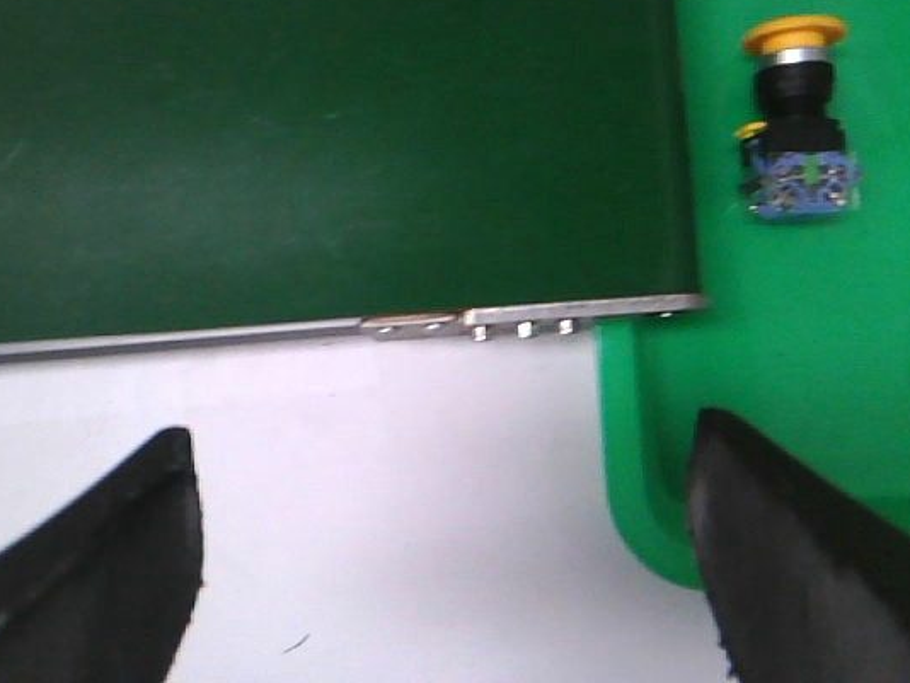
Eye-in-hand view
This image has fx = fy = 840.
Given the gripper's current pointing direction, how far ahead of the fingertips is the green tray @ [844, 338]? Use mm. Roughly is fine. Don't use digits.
two hundred four millimetres
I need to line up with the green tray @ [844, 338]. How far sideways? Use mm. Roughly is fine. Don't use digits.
one hundred fifty-five millimetres to the right
